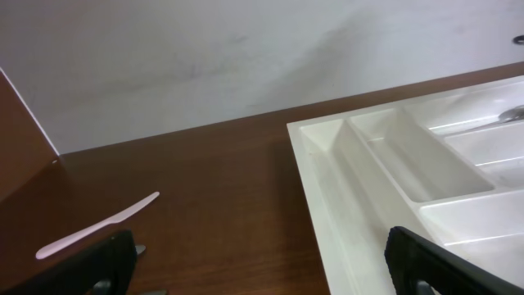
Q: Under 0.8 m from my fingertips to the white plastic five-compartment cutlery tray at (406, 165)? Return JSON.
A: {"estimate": true}
